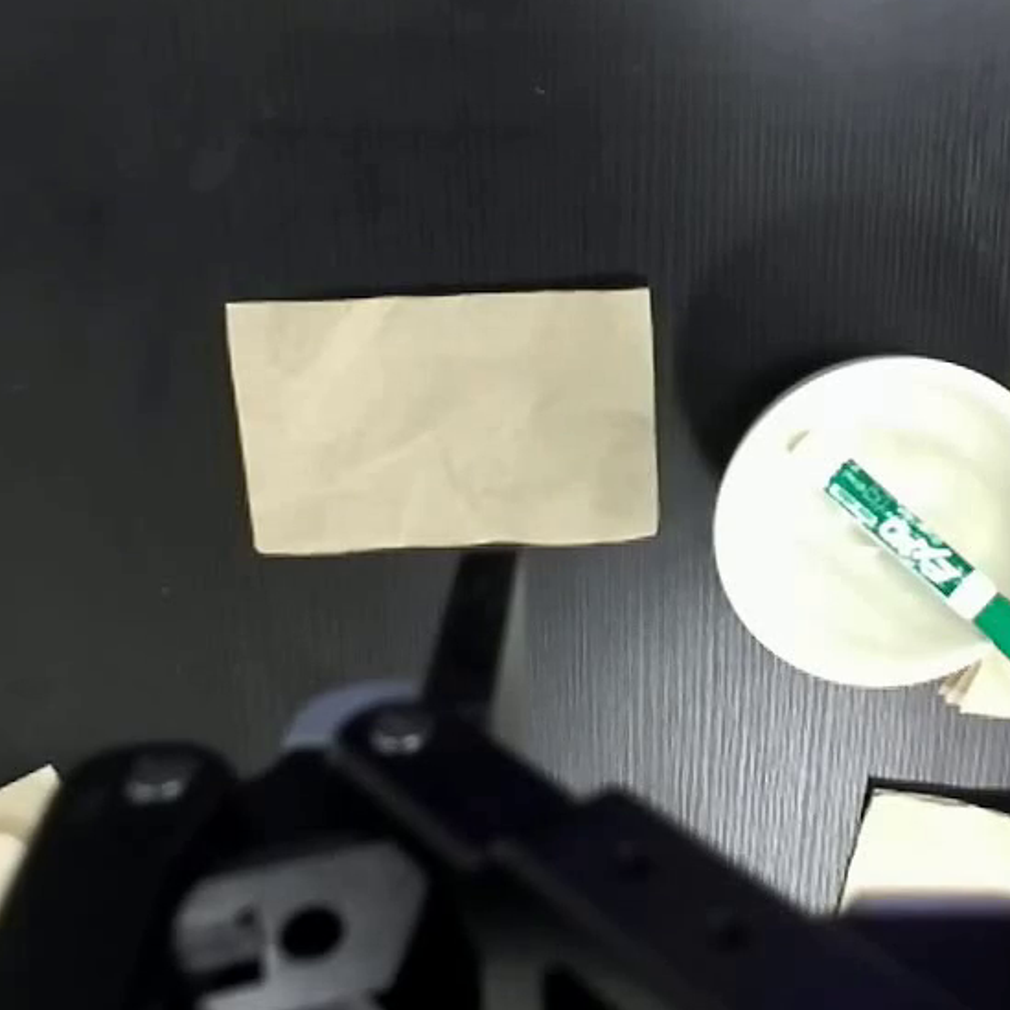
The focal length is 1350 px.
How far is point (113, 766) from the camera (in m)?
0.106
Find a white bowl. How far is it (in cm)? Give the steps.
Location: (933, 422)
Edge pixels: (807, 672), (960, 366)
Size in the image = √((960 - 807)² + (672 - 366)²) = 342 px
Actual size ≈ 13.4 cm
Distance = focal length · actual size / size in the image = 1350 · 13.4 / 342 = 52.9 cm
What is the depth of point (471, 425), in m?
0.539
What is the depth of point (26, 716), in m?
0.579
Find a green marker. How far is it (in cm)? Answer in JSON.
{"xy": [964, 587], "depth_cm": 52.5}
